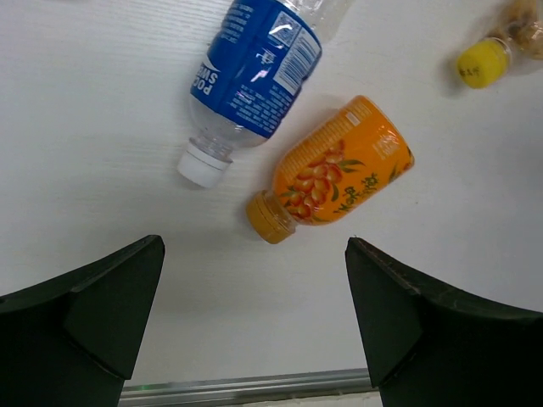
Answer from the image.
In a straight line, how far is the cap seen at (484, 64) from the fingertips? 22.9 centimeters
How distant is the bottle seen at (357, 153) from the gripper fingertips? 9.9 centimeters
